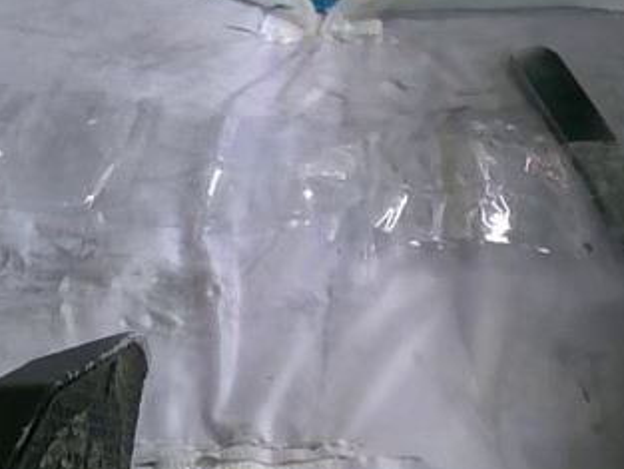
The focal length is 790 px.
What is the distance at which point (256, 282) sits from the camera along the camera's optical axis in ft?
0.375

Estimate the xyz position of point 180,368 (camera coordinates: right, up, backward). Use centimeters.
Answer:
(-1.7, -1.8, -10.3)

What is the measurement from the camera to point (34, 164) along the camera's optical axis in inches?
5.20

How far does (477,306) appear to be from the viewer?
112 millimetres

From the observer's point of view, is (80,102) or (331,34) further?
(331,34)

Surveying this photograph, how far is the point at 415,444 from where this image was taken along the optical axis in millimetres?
95

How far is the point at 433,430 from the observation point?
0.316ft

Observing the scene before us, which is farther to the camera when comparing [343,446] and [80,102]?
[80,102]

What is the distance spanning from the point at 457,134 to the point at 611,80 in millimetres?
40

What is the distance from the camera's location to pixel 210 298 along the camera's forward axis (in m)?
0.112

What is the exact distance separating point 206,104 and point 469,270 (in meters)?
0.059

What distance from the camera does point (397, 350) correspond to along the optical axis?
0.348ft

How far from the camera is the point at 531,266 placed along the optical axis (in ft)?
0.389

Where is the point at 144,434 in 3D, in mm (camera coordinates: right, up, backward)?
(-20, -24, -96)

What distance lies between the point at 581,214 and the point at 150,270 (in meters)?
0.069

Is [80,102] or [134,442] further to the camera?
[80,102]

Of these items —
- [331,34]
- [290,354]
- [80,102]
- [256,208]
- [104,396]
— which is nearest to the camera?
[104,396]

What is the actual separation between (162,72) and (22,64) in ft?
0.092

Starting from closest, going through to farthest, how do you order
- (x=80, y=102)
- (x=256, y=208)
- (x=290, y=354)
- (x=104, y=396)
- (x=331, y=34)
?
(x=104, y=396)
(x=290, y=354)
(x=256, y=208)
(x=80, y=102)
(x=331, y=34)

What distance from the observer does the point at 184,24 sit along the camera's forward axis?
0.553ft

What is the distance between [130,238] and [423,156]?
2.07 inches

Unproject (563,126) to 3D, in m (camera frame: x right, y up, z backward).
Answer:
(0.047, 0.020, -0.146)

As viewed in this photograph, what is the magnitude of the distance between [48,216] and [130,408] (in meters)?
0.042
